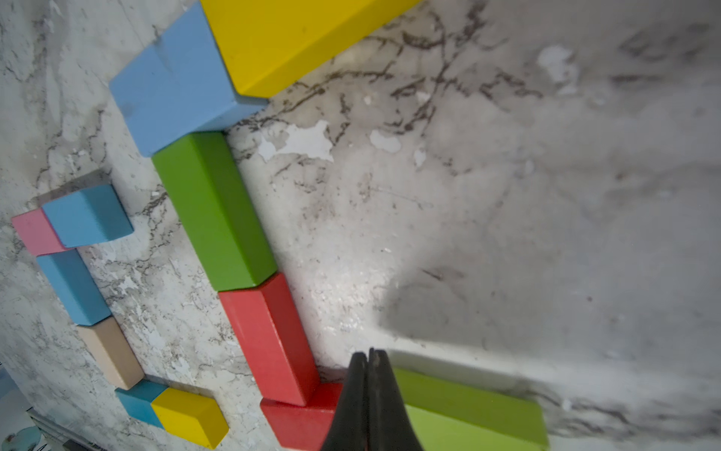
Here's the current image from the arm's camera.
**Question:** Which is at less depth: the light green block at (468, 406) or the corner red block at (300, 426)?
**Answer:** The light green block.

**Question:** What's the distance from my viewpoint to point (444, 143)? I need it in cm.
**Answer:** ~7.5 centimeters.

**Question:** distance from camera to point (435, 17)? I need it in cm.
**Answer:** ~6.7 centimeters.

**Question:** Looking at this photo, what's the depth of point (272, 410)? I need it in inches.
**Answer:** ~5.2 inches.

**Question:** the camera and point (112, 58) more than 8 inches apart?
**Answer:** No.

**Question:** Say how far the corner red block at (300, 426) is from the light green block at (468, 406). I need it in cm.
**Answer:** ~8.5 centimeters.

